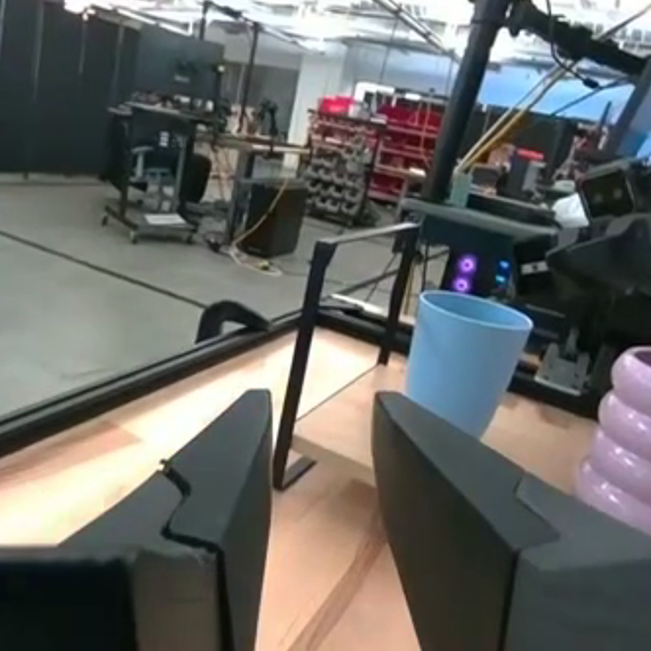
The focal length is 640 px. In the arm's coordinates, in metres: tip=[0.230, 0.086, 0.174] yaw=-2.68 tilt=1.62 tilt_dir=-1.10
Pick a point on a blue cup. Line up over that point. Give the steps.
Blue cup: pixel (471, 332)
Spot straight below the gripper: below the picture
Gap right in the picture ≈ 0.138 m
Gap up in the picture ≈ 0.295 m
Picture right, in the arm's axes = (cos(yaw), sin(yaw)) = (cos(-2.68), sin(-2.68)) = (-0.895, -0.445)
Picture up, in the arm's axes = (-sin(yaw), cos(yaw)) = (0.445, -0.895)
Move = gap right · picture right + gap up · picture up = 0.138 · (-0.895, -0.445) + 0.295 · (0.445, -0.895) = (0.008, -0.325) m
Target = tip + move = (0.230, 0.086) + (0.008, -0.325) = (0.238, -0.239) m
Distance to move = √(0.008² + (-0.325)²) = 0.325 m
Lined up to begin with (within 0.02 m)? 0.325 ≥ 0.02, so no
